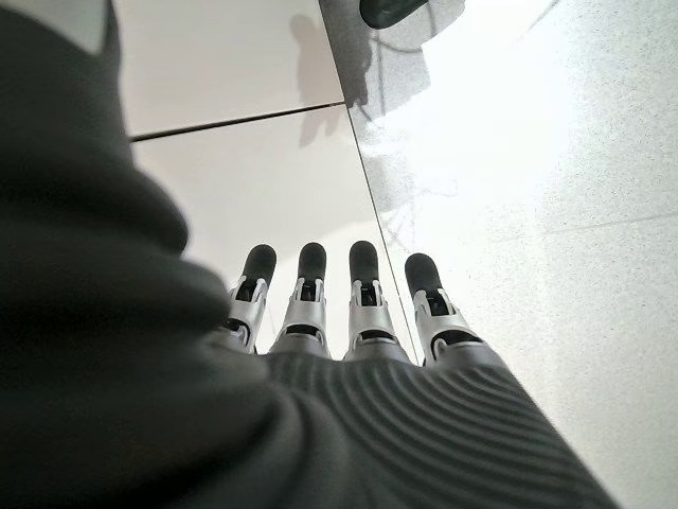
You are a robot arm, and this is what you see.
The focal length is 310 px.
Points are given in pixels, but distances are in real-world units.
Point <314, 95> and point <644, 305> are 61.6 centimeters apart.
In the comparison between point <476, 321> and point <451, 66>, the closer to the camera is point <451, 66>.
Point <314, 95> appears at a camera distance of 38.3 centimeters.
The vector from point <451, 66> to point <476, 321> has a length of 42.8 centimeters.
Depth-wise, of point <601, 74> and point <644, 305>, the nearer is point <601, 74>.
